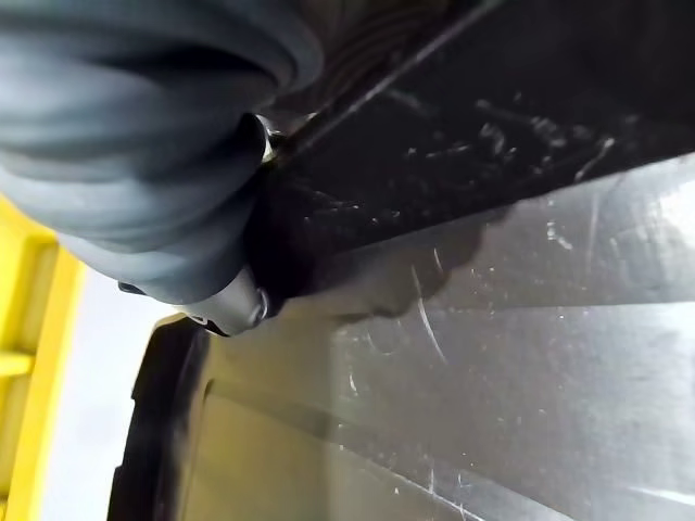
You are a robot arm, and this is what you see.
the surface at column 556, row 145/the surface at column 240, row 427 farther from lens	surface at column 240, row 427
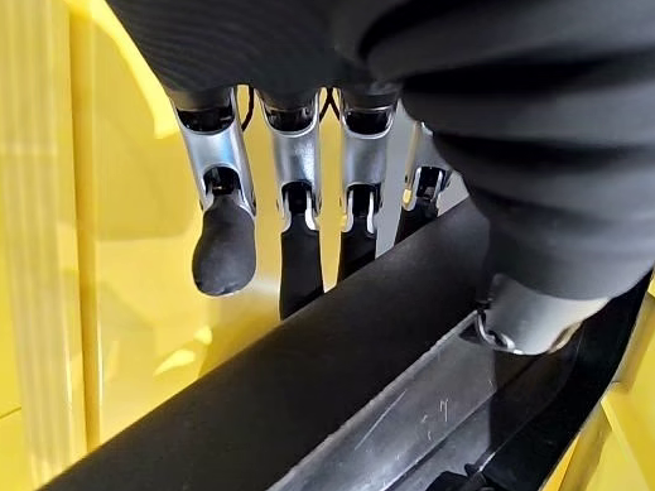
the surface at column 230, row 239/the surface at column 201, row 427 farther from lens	surface at column 230, row 239
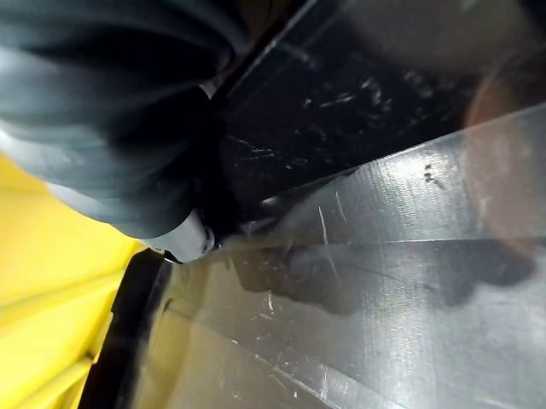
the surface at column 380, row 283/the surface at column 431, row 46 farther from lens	surface at column 380, row 283
